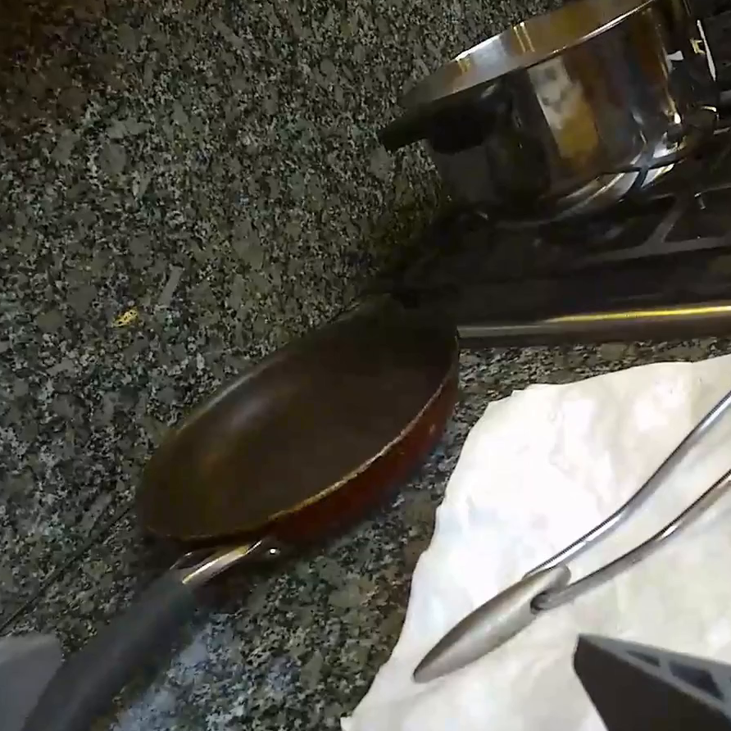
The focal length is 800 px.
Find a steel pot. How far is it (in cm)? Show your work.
Position in the image: (587, 93)
Edges: (441, 175), (703, 38)
Size in the image = √((703 − 441)² + (175 − 38)²) = 296 px
True size ≈ 18.1 cm
Distance = focal length × true size ÷ size in the image = 800 × 18.1 ÷ 296 = 48.9 cm
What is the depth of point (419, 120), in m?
0.450
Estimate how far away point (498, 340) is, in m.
0.491
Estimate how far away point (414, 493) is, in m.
0.404
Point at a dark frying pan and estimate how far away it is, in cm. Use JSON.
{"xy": [332, 420], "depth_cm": 48.7}
